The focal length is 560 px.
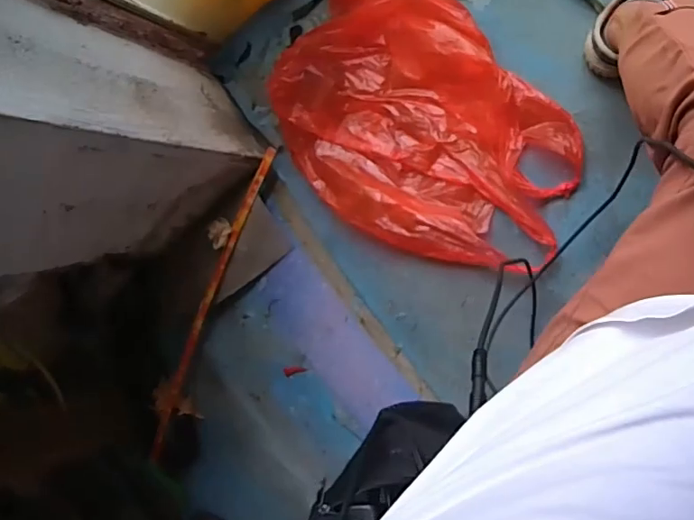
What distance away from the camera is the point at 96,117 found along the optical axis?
1.635 feet

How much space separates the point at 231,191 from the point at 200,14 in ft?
0.866

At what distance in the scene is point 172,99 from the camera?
0.673m

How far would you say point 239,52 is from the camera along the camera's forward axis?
2.676 ft

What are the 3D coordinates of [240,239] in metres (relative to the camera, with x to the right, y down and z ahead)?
(-0.158, -0.026, 0.805)

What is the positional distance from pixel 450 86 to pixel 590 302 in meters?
0.430

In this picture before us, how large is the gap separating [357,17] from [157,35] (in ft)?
0.915

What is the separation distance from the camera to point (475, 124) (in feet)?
2.224

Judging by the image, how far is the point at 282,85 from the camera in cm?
73.7

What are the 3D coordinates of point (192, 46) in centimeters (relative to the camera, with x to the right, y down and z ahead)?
(-24.3, -29.7, 75.7)

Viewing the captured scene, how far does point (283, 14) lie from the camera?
0.789 meters

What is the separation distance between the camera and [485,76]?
655mm

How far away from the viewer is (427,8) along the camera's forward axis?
66.6 centimetres

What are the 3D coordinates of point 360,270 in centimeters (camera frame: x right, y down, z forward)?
(1.8, 1.4, 78.1)

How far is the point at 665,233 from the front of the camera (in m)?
0.299

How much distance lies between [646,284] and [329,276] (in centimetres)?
53.7
